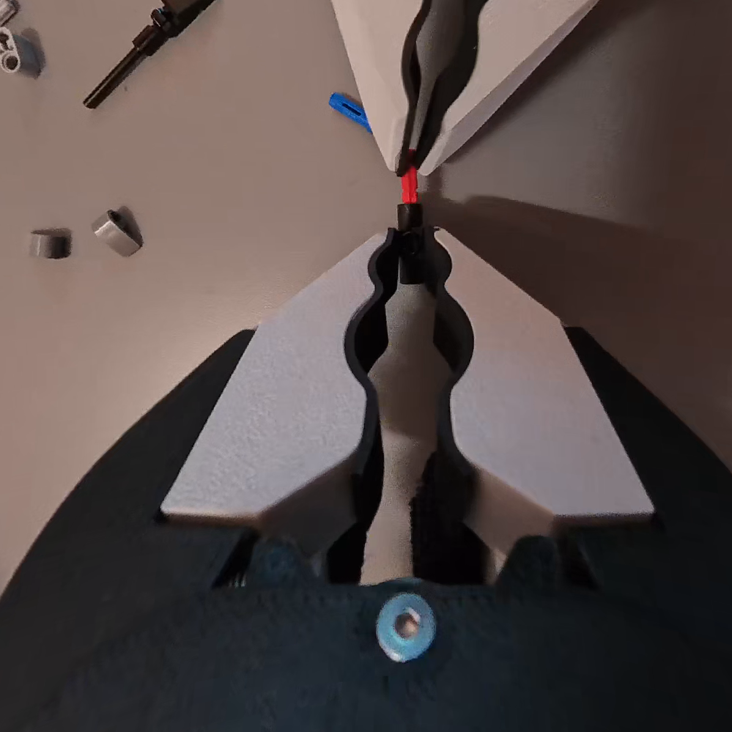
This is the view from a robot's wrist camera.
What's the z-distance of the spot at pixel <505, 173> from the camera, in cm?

14.4 centimetres or so.

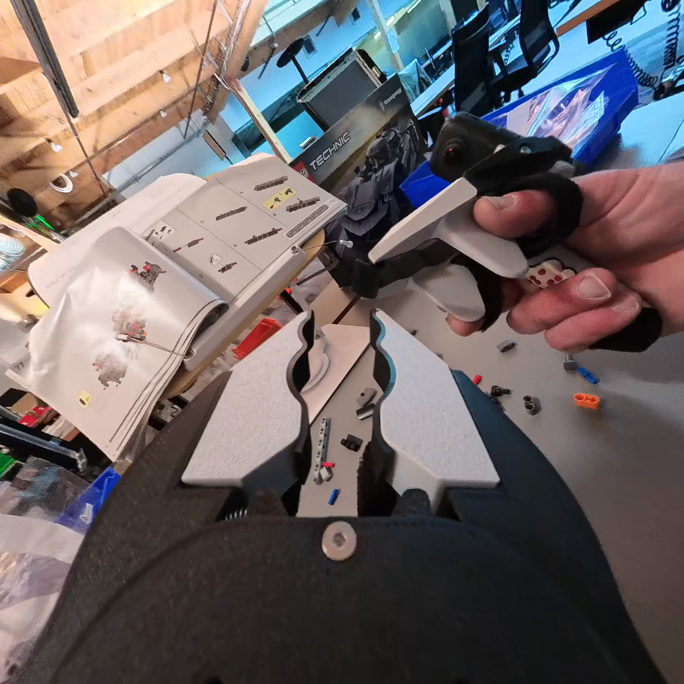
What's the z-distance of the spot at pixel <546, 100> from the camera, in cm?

46.2 centimetres or so.

